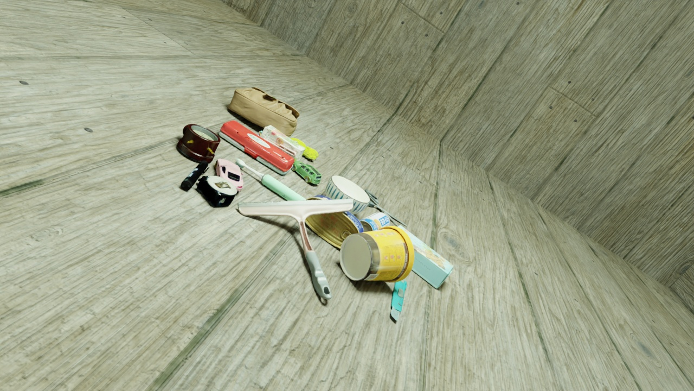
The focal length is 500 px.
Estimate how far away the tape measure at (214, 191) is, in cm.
97.2
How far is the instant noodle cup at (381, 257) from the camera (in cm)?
101.5
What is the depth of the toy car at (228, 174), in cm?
106.0
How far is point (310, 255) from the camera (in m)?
0.933
